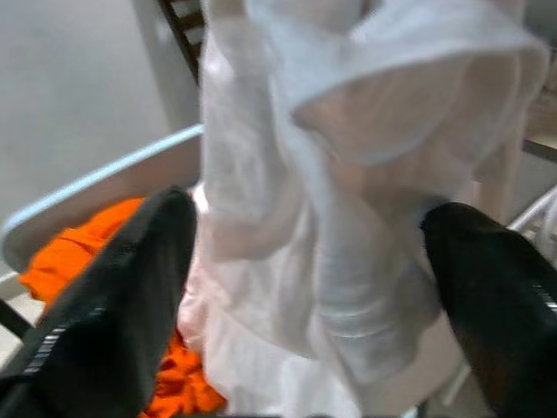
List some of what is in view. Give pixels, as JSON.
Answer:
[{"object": "garment", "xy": [346, 222]}]

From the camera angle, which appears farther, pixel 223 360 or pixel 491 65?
pixel 223 360

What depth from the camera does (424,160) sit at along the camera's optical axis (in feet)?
0.266

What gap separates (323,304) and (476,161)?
5.0 cm

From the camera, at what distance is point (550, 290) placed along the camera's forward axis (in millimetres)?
61

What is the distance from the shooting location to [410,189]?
8.6 cm

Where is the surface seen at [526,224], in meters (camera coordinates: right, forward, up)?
(0.381, 0.553, -0.025)

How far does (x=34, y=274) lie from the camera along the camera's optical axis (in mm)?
365

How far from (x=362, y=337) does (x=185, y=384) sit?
27.7 cm

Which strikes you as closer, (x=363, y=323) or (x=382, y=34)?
(x=382, y=34)

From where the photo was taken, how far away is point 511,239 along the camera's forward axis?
0.240 ft

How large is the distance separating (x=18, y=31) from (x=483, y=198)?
115.8cm

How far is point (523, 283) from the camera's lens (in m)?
0.063

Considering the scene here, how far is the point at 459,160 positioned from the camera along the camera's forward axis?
8.3 cm

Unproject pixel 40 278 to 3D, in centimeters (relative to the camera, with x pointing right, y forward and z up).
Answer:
(-23.7, 36.2, -6.9)

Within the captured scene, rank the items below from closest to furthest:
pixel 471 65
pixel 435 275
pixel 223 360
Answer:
pixel 471 65 < pixel 435 275 < pixel 223 360

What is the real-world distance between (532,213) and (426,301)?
0.585m

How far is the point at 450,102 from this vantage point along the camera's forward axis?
0.071 metres
